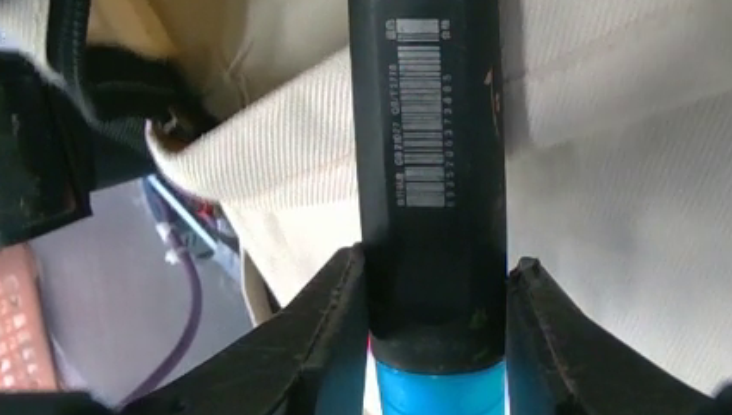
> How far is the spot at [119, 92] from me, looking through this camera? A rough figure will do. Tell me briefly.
That's 17 centimeters.
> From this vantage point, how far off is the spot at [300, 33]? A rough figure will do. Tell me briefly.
Close to 16 centimeters.
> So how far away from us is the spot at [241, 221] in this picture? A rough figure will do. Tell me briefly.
It's roughly 22 centimeters from the lens.
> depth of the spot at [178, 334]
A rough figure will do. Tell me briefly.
Maybe 57 centimeters.
